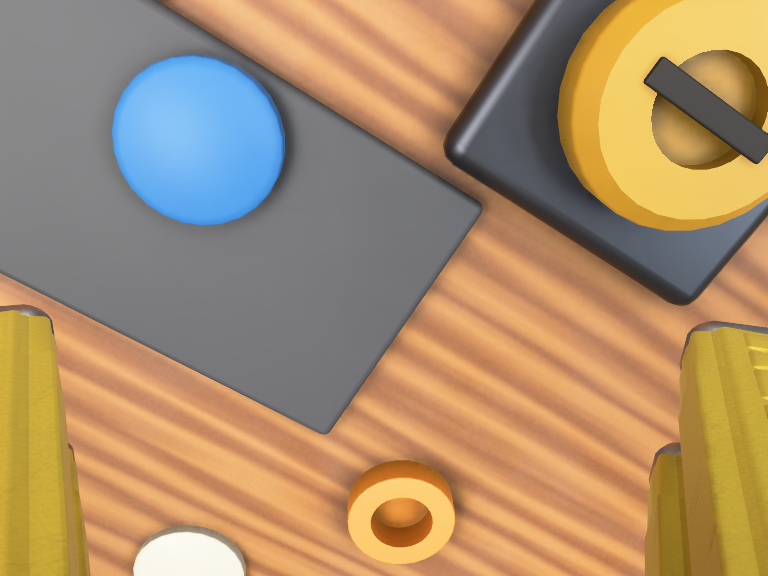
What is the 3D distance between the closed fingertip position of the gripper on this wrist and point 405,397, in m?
0.180

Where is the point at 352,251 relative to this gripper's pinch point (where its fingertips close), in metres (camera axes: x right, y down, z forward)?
(-0.011, -0.039, 0.142)

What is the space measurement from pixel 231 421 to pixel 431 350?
100 millimetres

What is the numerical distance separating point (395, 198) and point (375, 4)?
0.240 ft

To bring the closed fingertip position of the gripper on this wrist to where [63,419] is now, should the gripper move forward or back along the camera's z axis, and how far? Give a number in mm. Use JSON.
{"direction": "back", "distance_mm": 36}

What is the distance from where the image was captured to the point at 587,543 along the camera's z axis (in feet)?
1.176

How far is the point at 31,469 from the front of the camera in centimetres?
8.9

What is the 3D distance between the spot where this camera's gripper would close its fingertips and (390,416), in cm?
18.5

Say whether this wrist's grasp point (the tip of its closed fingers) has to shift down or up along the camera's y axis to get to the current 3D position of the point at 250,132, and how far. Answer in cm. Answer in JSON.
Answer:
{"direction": "up", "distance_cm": 8.2}

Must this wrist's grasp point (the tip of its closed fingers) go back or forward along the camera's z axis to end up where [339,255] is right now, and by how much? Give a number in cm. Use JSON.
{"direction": "forward", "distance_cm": 14.2}

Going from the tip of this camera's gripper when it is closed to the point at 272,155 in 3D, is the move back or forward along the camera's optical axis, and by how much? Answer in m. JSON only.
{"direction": "forward", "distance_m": 0.115}

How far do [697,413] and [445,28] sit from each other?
0.637 ft

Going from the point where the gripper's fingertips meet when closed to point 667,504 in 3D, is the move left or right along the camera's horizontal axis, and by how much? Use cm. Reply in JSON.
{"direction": "right", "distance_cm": 5.7}

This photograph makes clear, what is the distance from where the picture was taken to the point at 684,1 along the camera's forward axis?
8.70 inches

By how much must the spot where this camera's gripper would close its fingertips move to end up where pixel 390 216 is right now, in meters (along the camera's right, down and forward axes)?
(0.005, -0.053, 0.137)

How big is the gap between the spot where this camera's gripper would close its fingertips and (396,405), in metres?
0.182

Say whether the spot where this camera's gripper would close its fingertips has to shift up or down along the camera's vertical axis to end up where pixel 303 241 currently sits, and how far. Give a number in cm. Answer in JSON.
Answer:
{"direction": "up", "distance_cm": 4.3}

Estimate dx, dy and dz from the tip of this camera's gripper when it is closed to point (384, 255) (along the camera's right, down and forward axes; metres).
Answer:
(0.002, -0.038, 0.143)

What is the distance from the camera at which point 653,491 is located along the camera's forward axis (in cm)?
14.5

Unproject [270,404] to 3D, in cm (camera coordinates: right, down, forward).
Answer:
(-5.1, 5.3, 31.3)
